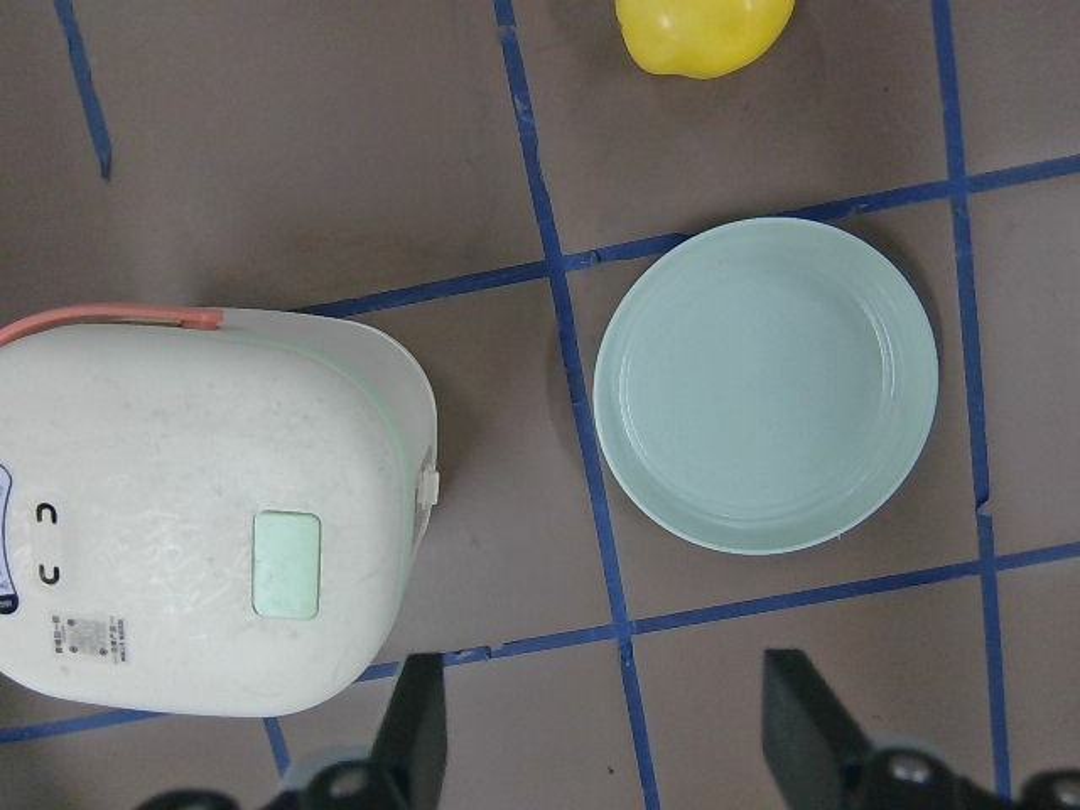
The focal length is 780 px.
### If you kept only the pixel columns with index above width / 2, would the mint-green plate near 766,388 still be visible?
yes

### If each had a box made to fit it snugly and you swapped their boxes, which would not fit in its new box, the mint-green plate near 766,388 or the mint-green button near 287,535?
the mint-green plate

